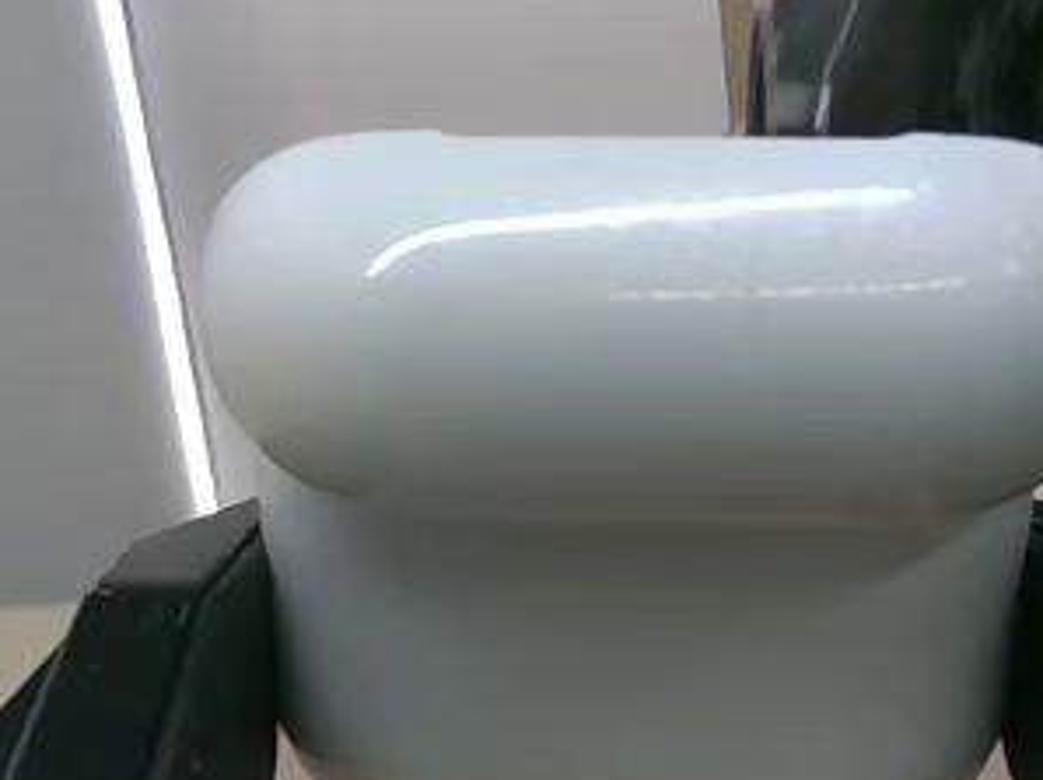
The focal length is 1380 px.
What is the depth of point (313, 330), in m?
0.073
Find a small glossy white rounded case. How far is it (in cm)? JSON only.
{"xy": [663, 442], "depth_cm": 7.4}
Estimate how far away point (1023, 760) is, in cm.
9.1
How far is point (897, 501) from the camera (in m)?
0.076
